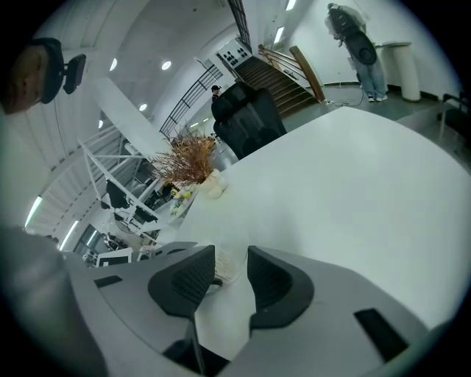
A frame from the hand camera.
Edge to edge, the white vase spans 8.3 cm.
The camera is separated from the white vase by 37.8 cm.
